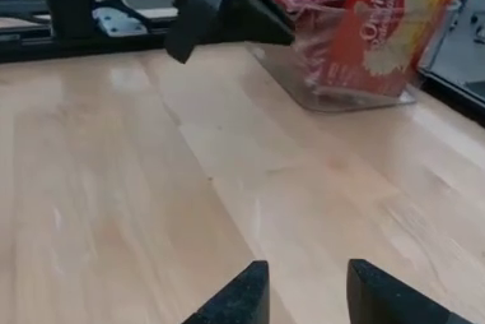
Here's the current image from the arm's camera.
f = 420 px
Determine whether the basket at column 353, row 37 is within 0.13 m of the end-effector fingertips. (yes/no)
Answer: No.
